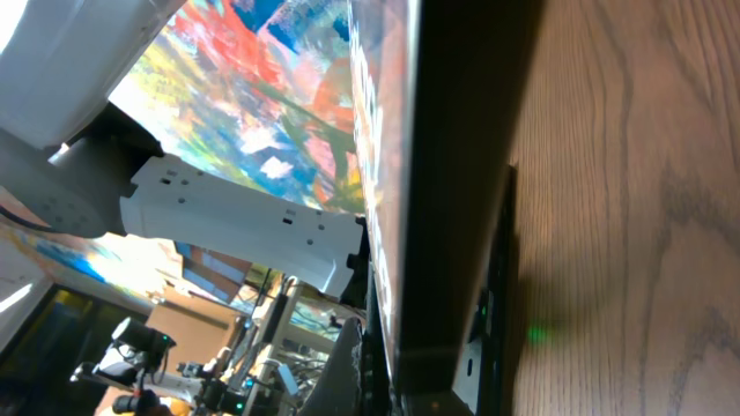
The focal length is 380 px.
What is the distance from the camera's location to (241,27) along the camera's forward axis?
2.793ft

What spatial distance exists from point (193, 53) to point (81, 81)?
84.3cm

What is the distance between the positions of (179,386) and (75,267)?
3449 millimetres

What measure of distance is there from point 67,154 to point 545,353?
0.405m

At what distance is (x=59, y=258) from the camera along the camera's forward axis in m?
3.631

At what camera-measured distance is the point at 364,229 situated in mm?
343

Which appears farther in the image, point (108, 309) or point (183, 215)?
point (108, 309)

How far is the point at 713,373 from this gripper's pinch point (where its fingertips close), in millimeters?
232

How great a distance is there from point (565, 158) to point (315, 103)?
724 millimetres

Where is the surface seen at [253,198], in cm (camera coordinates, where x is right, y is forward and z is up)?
(-9.6, 32.1, 0.7)

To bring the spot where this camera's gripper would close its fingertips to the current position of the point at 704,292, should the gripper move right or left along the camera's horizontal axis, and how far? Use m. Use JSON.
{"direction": "right", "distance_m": 0.207}

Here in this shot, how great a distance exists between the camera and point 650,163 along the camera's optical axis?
0.300 metres

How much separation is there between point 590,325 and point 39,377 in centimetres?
554.3

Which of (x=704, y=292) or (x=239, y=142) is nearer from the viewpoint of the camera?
(x=704, y=292)

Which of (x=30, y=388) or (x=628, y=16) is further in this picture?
(x=30, y=388)

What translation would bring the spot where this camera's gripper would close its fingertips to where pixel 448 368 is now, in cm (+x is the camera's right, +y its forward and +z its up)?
(1.3, -3.4, 0.8)

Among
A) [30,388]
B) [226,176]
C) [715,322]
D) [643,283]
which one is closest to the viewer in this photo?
[715,322]

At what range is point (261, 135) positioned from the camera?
1156mm

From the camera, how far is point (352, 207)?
135.2 centimetres

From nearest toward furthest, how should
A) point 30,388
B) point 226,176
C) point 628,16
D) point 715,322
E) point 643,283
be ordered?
point 715,322, point 643,283, point 628,16, point 226,176, point 30,388

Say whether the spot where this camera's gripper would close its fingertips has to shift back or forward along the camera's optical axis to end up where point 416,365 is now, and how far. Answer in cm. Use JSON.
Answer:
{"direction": "back", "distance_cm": 3.5}

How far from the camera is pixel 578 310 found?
301mm

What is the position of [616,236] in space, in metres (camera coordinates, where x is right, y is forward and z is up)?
(0.201, 0.298, -0.024)

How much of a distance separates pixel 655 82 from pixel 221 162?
1274 millimetres

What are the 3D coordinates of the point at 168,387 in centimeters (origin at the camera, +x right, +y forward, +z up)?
(-61.9, 116.1, -56.8)

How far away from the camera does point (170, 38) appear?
3.075ft

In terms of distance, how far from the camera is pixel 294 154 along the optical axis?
3.909ft
